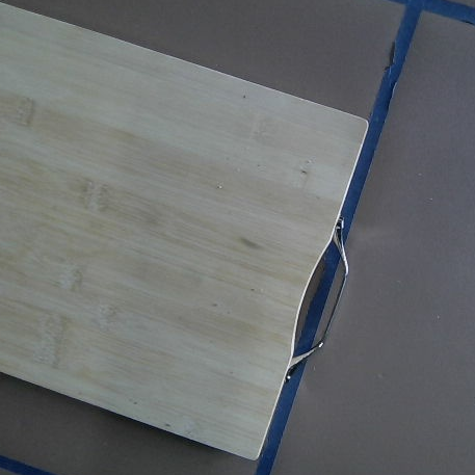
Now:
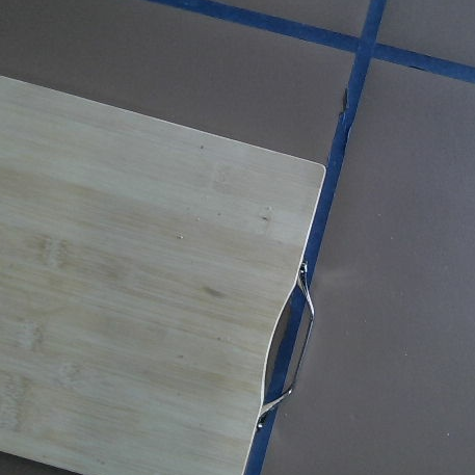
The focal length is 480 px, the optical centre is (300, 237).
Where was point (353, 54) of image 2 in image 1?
[403, 6]
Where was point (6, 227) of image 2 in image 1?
[50, 168]
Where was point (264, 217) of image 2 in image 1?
[303, 171]
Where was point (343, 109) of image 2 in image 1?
[389, 63]
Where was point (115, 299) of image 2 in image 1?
[153, 245]
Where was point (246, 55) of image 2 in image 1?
[293, 4]
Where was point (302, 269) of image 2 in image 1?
[339, 225]
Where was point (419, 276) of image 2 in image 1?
[457, 239]
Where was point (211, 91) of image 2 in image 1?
[256, 41]
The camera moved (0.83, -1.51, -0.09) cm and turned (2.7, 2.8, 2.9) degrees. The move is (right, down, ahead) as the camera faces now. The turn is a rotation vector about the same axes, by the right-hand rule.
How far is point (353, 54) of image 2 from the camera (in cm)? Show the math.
In image 1: (403, 6)
Lens distortion: small
Corrected for the turn = (403, 6) rotated by (-2.7, -2.8, -2.9) degrees = (366, 31)
Disparity in y = 31 - 54 = -23 px
Pixels from centre = 31 - 237 = -206 px
Depth = (focal length * move down - pixels from centre * move ahead) / disparity = (480 * (-1.51) - (-206) * (-0.09)) / (-23) = (-724.8 - 18.54) / (-23) = -743.34 / (-23) = 32.3 cm
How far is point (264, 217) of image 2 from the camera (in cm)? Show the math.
In image 1: (303, 171)
Lens distortion: small
Corrected for the turn = (303, 171) rotated by (-2.7, -2.8, -2.9) degrees = (277, 194)
Disparity in y = 194 - 217 = -23 px
Pixels from centre = 194 - 237 = -43 px
Depth = (focal length * move down - pixels from centre * move ahead) / disparity = (480 * (-1.51) - (-43) * (-0.09)) / (-23) = (-724.8 - 3.87) / (-23) = -728.67 / (-23) = 31.7 cm
